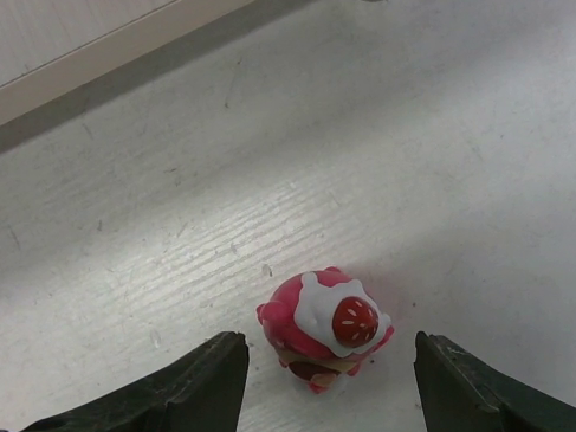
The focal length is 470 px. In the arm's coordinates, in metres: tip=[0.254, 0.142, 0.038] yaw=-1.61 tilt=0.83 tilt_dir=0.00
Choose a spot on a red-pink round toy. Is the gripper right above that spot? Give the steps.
Red-pink round toy: pixel (324, 326)
Where the gripper would land: (324, 324)
Error right in the image ≈ 0.001 m
Error up in the image ≈ 0.004 m
Image right, in the arm's axes = (cos(yaw), sin(yaw)) = (cos(-1.61), sin(-1.61)) = (-0.039, -0.999)
Image up, in the arm's axes = (-sin(yaw), cos(yaw)) = (0.999, -0.039)
Move = error right · image right + error up · image up = 0.001 · (-0.039, -0.999) + 0.004 · (0.999, -0.039) = (0.004, -0.001) m
New position = tip + move = (0.254, 0.142) + (0.004, -0.001) = (0.258, 0.141) m
Distance to move = √(0.004² + (-0.001)²) = 0.004 m
Lined up (within 0.02 m)? 0.004 < 0.02, so yes
